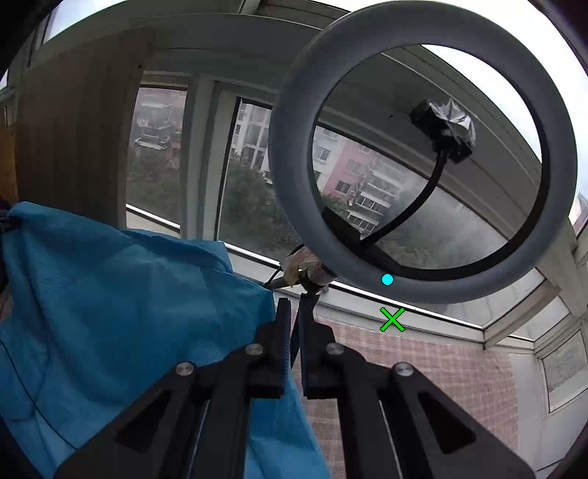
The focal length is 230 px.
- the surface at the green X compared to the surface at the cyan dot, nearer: the surface at the cyan dot
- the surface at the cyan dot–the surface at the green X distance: 0.316 m
